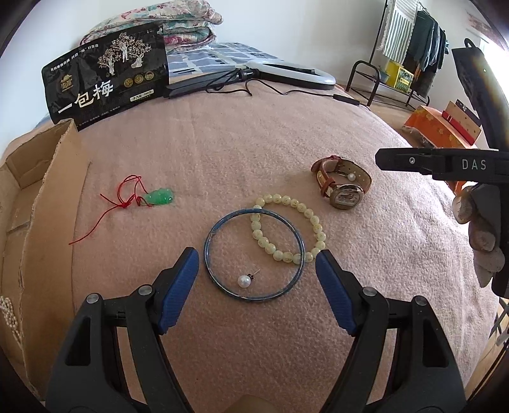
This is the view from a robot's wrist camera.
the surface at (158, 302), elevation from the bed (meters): 0.048
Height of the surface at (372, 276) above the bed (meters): 0.000
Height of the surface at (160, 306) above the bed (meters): 0.049
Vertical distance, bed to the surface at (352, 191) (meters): 0.018
